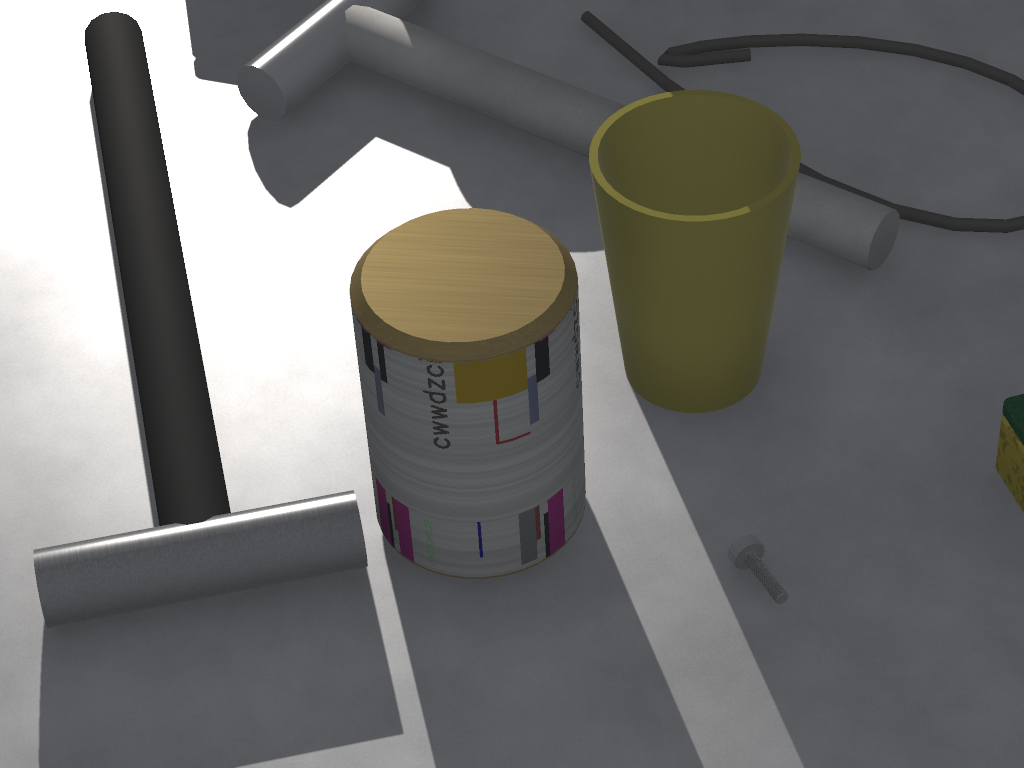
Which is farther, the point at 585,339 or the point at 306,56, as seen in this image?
the point at 306,56

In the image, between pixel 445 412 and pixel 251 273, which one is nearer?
pixel 445 412

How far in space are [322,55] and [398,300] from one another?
27.9 centimetres

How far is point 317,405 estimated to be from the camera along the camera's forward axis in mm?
914

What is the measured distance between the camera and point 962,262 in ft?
3.13

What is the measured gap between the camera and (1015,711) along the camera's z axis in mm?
795

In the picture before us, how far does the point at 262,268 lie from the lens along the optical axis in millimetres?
972

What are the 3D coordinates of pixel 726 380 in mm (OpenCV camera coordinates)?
(77, -1, 891)

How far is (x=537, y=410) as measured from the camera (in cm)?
79.8

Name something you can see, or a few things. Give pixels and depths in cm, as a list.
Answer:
- hammer [174, 401]: 88.2 cm

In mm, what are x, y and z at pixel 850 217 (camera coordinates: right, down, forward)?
(129, -63, 941)

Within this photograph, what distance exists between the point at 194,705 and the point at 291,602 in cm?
5.3

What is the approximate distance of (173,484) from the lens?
853 mm

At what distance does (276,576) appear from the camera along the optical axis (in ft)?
2.75

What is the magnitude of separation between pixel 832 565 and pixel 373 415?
0.547 ft

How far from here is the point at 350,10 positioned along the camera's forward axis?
1053 millimetres

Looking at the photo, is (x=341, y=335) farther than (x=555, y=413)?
Yes

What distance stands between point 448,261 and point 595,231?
187mm
